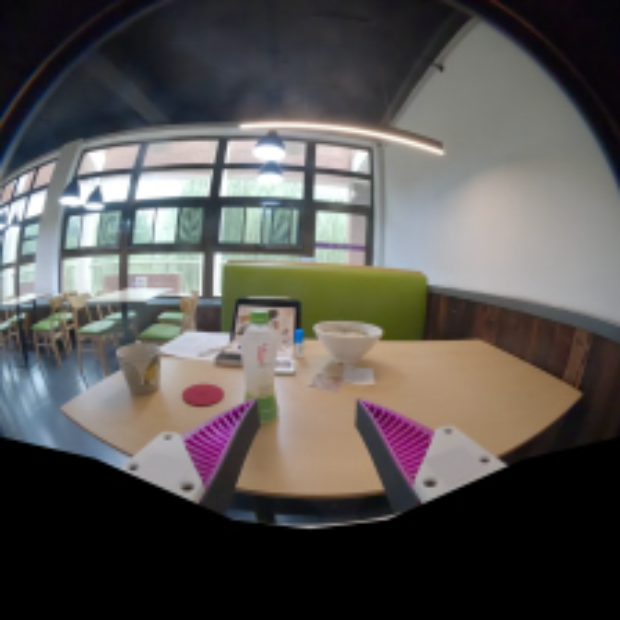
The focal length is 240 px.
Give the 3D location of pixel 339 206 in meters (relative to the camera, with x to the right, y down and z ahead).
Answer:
(0.377, -1.357, 2.984)

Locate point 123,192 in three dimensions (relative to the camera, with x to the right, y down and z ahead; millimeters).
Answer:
(-2782, -1735, 2412)

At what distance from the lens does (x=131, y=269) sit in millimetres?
2737

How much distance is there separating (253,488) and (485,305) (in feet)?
3.696

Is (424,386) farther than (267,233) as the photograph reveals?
No

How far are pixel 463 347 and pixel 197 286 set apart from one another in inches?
121.74

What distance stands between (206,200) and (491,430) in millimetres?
3477

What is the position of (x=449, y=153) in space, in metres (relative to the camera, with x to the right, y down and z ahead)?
(1.038, -1.158, 1.284)

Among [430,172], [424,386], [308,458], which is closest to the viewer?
[308,458]

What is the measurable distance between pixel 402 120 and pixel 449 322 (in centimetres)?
231.2

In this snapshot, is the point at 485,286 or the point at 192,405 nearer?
the point at 192,405

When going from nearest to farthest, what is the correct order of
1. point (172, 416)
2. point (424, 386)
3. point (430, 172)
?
point (172, 416) → point (424, 386) → point (430, 172)

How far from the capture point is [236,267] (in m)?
1.396

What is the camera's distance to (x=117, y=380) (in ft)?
1.337

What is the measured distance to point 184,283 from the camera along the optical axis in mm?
2970

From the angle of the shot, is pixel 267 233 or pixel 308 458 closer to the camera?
pixel 308 458

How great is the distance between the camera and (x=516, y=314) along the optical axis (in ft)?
2.276

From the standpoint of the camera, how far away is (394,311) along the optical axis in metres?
1.410

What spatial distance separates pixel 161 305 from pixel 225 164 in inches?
81.41

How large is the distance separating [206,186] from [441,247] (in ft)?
9.611

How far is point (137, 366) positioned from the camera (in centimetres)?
36.2

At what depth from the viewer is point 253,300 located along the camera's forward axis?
87.5 cm

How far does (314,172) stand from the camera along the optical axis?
289.9cm
